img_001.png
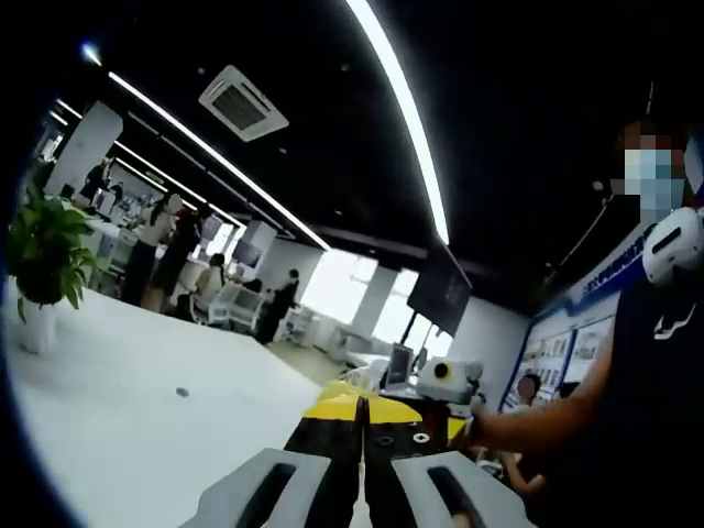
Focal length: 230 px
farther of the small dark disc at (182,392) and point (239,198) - Point (239,198).
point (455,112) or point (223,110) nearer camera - Point (455,112).
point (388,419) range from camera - 0.08m.
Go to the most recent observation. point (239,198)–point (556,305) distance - 6.97m.
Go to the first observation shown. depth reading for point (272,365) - 1.01m.
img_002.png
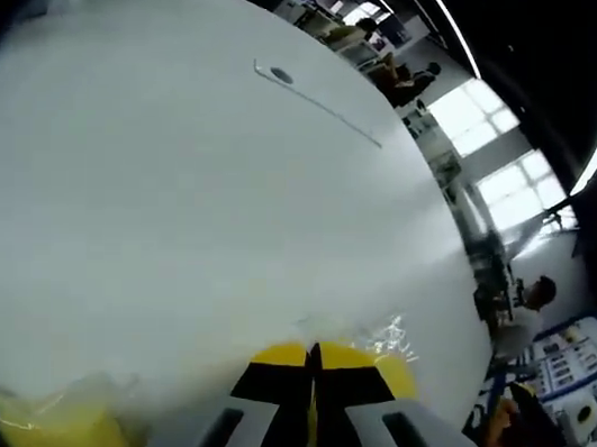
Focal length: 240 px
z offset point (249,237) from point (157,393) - 0.08m.
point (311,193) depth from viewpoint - 0.22m.
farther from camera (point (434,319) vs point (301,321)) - Point (434,319).
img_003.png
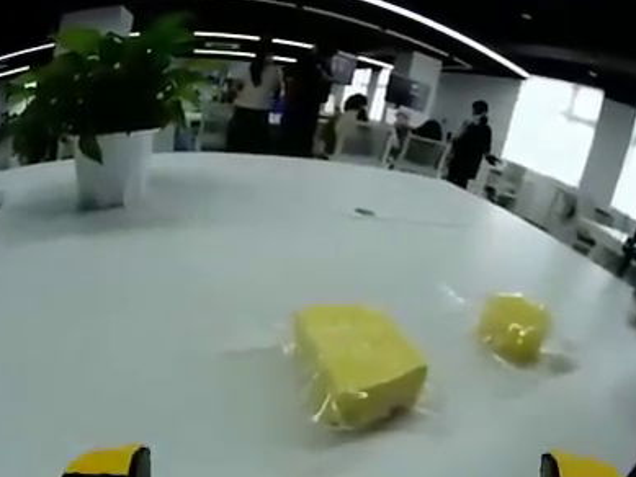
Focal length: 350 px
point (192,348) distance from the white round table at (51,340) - 0.13m.
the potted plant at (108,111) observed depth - 0.44m.
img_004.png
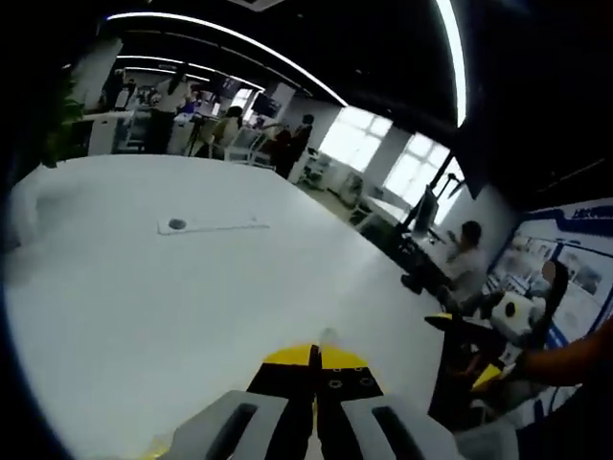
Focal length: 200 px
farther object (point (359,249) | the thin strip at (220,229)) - Point (359,249).
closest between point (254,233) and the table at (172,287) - The table at (172,287).
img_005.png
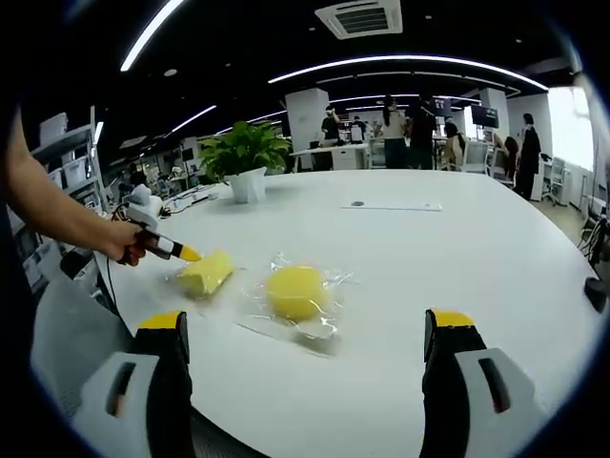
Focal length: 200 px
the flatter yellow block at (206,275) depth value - 0.29m.
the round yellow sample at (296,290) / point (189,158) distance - 5.98m.
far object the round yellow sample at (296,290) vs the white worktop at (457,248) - The white worktop.
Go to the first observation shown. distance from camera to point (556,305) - 2.70m.
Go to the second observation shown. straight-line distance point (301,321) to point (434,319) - 0.24m.
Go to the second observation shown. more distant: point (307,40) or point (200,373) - Point (307,40).
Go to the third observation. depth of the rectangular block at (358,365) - 0.21m.
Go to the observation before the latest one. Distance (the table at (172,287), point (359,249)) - 0.60m.
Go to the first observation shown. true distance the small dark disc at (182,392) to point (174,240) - 2.28m.
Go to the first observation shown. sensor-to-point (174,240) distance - 1.87m.
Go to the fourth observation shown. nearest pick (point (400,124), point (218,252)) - Point (218,252).
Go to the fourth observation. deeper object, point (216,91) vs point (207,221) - Point (216,91).
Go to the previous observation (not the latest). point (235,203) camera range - 0.56m.
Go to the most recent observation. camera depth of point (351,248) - 0.38m.
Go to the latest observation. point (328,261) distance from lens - 0.35m.
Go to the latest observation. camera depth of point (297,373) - 0.17m.
